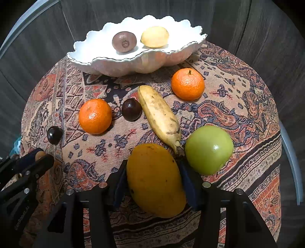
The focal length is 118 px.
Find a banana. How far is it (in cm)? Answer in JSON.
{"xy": [160, 116], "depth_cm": 12.4}
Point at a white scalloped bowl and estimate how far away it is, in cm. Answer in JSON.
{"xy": [133, 63], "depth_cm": 12.7}
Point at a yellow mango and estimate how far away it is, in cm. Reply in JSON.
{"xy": [155, 180], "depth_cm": 8.5}
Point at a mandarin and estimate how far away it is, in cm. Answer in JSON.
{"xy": [95, 116], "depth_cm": 12.2}
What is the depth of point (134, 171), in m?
0.092
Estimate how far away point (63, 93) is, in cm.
18.8
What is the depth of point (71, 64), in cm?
24.2
